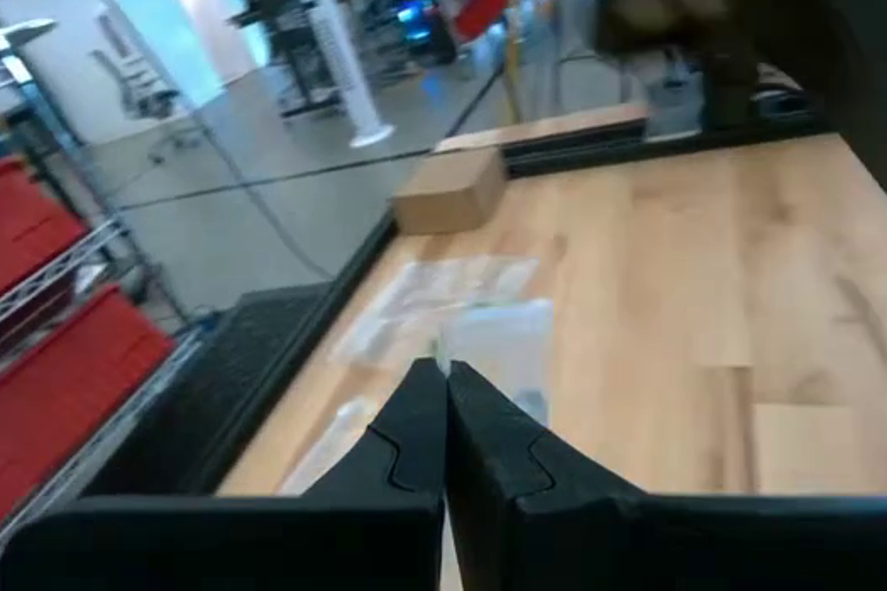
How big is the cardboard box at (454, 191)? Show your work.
Physical size ≈ 13.6 cm
Edges: (394, 199), (505, 185)
Size in pixels = √((505 - 394)² + (199 - 185)²) = 112 px
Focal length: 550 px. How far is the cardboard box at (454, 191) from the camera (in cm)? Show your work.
Depth = focal length · physical size / size in pixels = 550 · 13.6 / 112 = 66.8 cm
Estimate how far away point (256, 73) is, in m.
4.497
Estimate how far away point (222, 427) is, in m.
0.464
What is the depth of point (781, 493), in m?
0.280
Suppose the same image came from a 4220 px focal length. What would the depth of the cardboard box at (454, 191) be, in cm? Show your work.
Depth = focal length · physical size / size in pixels = 4220 · 13.6 / 112 = 512.4 cm
